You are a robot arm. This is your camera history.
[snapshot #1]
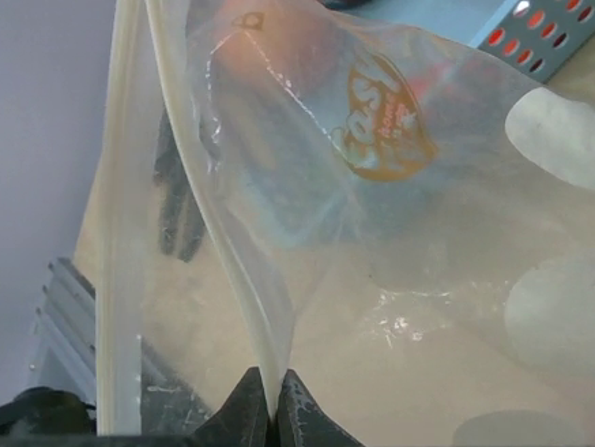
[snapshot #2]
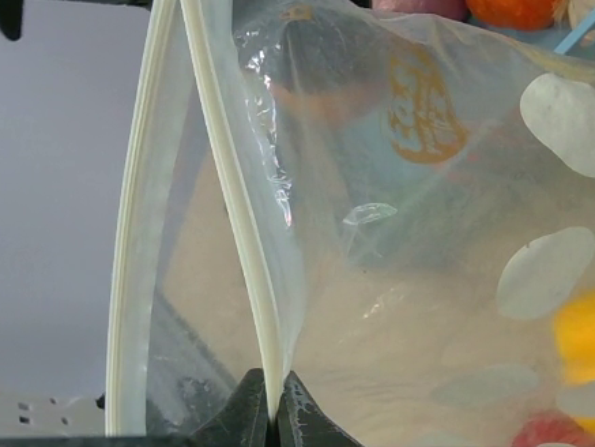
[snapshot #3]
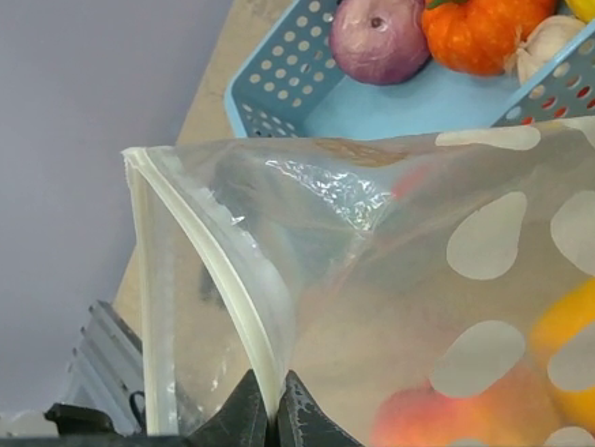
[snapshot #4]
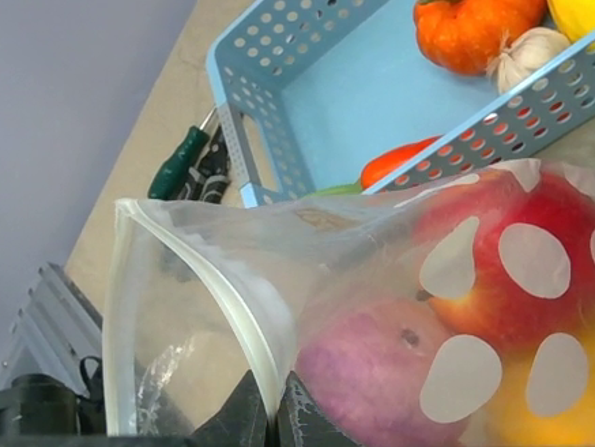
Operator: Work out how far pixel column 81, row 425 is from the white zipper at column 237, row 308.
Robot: About 41.1 cm.
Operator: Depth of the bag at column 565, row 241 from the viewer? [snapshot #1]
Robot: It's 26.3 cm away.
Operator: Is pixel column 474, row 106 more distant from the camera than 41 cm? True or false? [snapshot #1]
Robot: False.
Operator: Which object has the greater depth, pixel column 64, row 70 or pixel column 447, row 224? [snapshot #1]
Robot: Pixel column 64, row 70 is the more distant one.
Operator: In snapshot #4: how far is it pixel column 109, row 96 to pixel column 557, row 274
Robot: I get 60.1 cm.
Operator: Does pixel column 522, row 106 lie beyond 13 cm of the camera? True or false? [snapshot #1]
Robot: True.
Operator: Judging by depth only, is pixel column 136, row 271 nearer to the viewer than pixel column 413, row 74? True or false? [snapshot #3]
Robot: False.
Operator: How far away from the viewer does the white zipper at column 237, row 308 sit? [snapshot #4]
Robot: The camera is 12.1 cm from the white zipper at column 237, row 308.
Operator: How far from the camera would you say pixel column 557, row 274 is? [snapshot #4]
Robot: Maybe 19.9 cm.
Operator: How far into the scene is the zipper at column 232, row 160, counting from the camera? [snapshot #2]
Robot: It's about 12.1 cm away.
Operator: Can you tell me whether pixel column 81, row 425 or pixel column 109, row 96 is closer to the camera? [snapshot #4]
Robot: Pixel column 81, row 425, it seems.
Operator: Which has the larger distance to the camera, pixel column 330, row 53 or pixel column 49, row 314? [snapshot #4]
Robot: I'd go with pixel column 49, row 314.
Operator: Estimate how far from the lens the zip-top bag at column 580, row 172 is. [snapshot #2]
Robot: Around 18.3 cm.
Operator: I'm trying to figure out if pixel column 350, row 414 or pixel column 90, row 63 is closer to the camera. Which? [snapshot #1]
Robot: It looks like pixel column 350, row 414 is nearer.
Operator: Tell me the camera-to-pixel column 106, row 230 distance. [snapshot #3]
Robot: It's about 71.6 cm away.
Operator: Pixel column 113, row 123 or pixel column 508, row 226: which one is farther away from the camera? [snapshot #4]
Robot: Pixel column 113, row 123 is farther.
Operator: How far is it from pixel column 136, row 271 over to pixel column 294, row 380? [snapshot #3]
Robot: It comes to 60.6 cm.
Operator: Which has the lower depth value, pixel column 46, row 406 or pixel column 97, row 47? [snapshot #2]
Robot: Going with pixel column 46, row 406.
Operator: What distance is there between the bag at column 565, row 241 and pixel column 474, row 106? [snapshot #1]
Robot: I get 7.3 cm.
